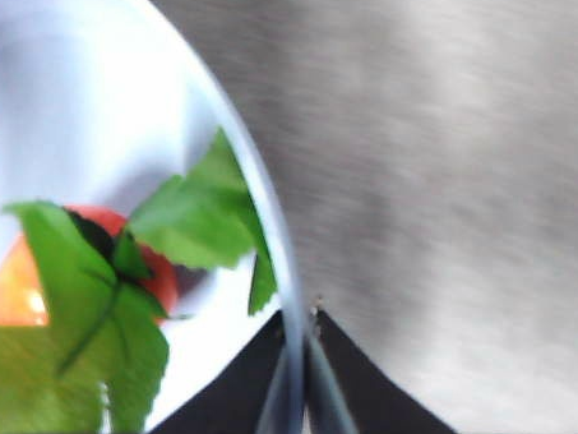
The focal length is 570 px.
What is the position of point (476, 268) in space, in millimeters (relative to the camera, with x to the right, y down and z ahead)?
(50, 14, 151)

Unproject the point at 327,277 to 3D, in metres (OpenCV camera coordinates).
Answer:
(0.012, 0.018, 0.173)

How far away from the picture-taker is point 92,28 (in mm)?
157

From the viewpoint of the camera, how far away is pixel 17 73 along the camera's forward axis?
6.99 inches

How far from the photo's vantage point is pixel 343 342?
0.111 metres

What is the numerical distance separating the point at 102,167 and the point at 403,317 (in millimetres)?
99

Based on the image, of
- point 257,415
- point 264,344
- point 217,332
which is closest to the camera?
point 257,415

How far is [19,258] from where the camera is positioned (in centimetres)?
14.9

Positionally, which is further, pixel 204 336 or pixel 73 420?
pixel 204 336

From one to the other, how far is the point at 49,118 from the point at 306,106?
0.079 meters

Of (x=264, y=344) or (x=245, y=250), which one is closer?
(x=264, y=344)

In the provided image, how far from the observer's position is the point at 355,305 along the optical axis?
0.555 feet

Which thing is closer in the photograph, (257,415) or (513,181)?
(257,415)

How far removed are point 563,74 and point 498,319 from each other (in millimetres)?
63

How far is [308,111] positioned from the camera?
17.3cm

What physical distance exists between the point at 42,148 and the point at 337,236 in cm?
9.7

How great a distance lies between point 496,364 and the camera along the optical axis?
150 millimetres

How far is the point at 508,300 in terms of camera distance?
14.8cm

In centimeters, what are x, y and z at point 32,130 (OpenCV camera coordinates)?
(-8.1, -2.7, 18.3)

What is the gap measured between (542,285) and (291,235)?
0.073 metres

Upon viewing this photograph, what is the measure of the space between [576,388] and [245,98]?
0.406 feet

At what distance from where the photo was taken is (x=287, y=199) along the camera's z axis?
17.9 cm

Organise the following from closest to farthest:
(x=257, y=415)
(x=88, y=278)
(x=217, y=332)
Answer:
(x=257, y=415) → (x=88, y=278) → (x=217, y=332)
